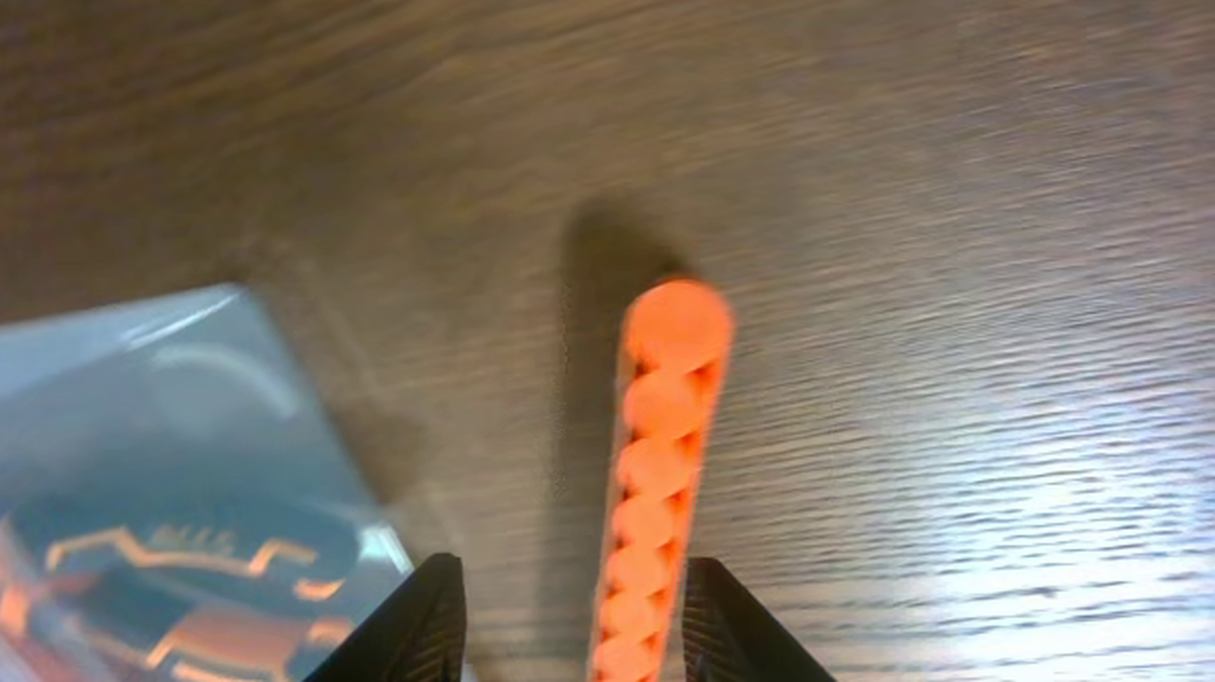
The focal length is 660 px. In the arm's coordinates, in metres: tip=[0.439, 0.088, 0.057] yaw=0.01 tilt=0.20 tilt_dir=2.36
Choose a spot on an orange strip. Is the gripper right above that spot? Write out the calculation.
Orange strip: at (680, 316)
Going straight down, the gripper lands at: (604, 416)
Error right in the image ≈ 0.016 m
Error up in the image ≈ 0.031 m
Image right, in the arm's axes = (cos(yaw), sin(yaw)) = (cos(0.01), sin(0.01)) = (1.000, 0.010)
Image up, in the arm's axes = (-sin(yaw), cos(yaw)) = (-0.010, 1.000)
Move = error right × image right + error up × image up = 0.016 × (1.000, 0.010) + 0.031 × (-0.010, 1.000) = (0.016, 0.031) m
New position = tip + move = (0.439, 0.088) + (0.016, 0.031) = (0.455, 0.119) m
Length of the move = √(0.016² + 0.031²) = 0.035 m
Lined up (within 0.02 m)? 0.035 ≥ 0.02, so no
